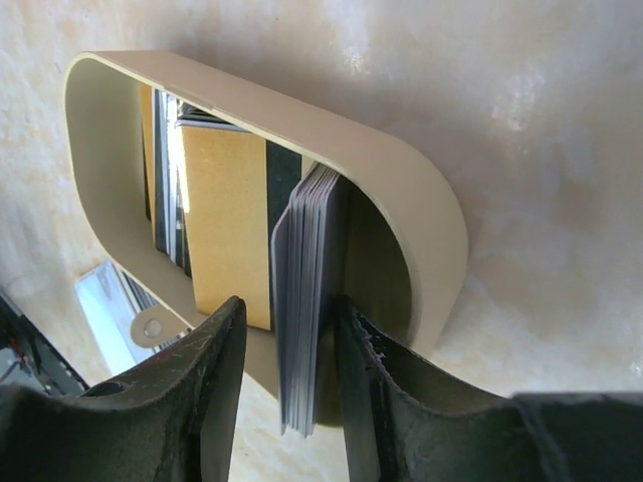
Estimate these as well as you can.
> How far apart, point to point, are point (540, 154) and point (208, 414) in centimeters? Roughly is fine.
11
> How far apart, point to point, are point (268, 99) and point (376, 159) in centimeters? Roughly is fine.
5
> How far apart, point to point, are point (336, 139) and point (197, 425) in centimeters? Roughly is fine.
9
